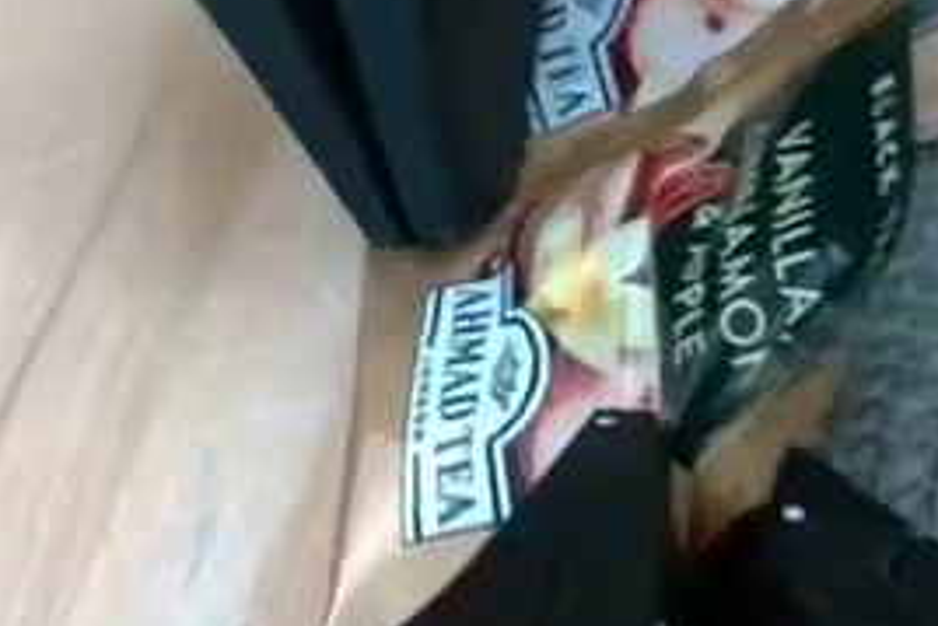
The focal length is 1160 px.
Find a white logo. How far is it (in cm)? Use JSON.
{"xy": [481, 309], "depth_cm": 12.7}
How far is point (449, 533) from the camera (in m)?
0.114
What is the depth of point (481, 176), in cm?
13.1
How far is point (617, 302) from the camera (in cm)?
11.7
